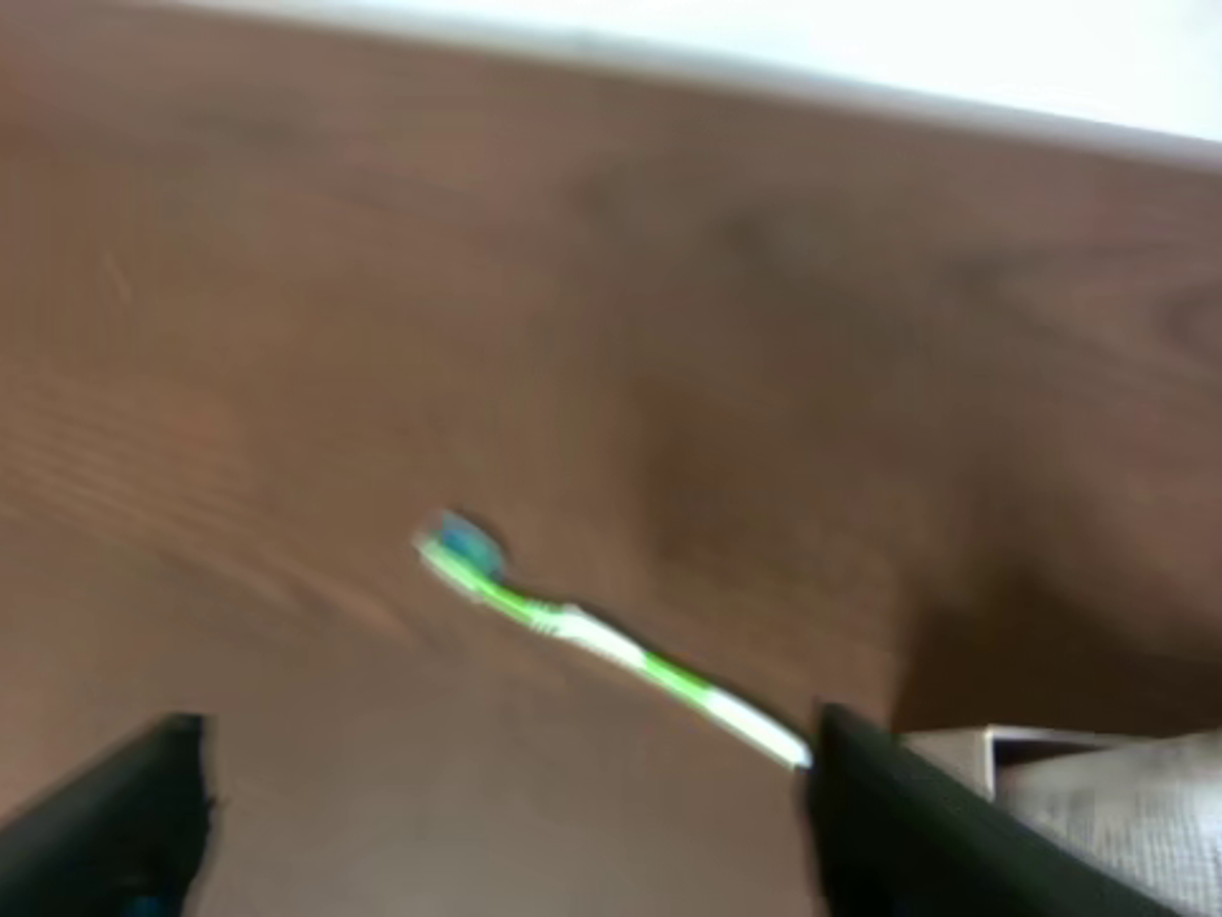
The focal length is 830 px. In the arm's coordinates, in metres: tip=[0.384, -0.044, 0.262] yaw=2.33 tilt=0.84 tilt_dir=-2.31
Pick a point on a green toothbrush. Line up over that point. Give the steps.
Green toothbrush: pixel (464, 556)
Spot straight below the gripper: (533, 779)
Gap right in the picture ≈ -0.031 m
Gap up in the picture ≈ 0.097 m
Picture right, in the arm's axes = (cos(yaw), sin(yaw)) = (cos(2.33), sin(2.33)) = (-0.688, 0.725)
Picture up, in the arm's axes = (-sin(yaw), cos(yaw)) = (-0.725, -0.688)
Move = gap right * picture right + gap up * picture up = -0.031 * (-0.688, 0.725) + 0.097 * (-0.725, -0.688) = (-0.049, -0.089) m
Target = tip + move = (0.384, -0.044) + (-0.049, -0.089) = (0.335, -0.133) m
Length of the move = sqrt((-0.049)^2 + (-0.089)^2) = 0.102 m
Lined up before the move (within 0.02 m)? 0.102 >= 0.02, so no
